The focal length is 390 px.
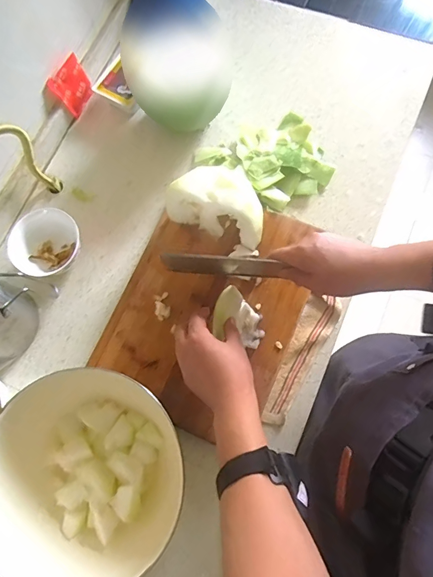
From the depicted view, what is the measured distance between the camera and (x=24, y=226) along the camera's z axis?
0.64 meters

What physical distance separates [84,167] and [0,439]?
47.0cm

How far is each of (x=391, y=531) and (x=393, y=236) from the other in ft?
5.79

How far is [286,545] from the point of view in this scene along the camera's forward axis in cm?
31.5

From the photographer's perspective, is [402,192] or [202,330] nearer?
[202,330]

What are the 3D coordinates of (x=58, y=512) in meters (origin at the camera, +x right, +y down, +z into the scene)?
(-0.226, 0.321, 0.560)

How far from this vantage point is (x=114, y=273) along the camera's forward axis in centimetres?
66.2

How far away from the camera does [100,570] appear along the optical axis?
0.50m

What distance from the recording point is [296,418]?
0.59 m

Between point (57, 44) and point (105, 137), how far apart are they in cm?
18.9

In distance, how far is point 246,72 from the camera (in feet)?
2.48

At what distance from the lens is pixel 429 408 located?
1.112 ft

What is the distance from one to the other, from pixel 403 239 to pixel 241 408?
1.71m

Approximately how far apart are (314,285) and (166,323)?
0.797 feet

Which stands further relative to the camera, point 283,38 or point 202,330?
point 283,38

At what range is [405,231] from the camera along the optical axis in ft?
6.07

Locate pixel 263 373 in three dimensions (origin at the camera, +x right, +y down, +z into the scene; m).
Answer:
(0.071, 0.129, 0.593)

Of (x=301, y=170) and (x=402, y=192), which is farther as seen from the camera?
(x=402, y=192)

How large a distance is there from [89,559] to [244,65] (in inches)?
33.58

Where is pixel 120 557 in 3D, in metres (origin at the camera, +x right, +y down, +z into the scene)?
(-0.126, 0.354, 0.514)

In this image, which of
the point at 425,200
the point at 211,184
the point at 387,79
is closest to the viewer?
the point at 211,184

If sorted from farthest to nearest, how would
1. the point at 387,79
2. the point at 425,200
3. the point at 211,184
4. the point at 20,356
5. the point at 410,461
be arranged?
1. the point at 425,200
2. the point at 387,79
3. the point at 20,356
4. the point at 211,184
5. the point at 410,461

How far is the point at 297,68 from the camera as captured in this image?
2.520 feet
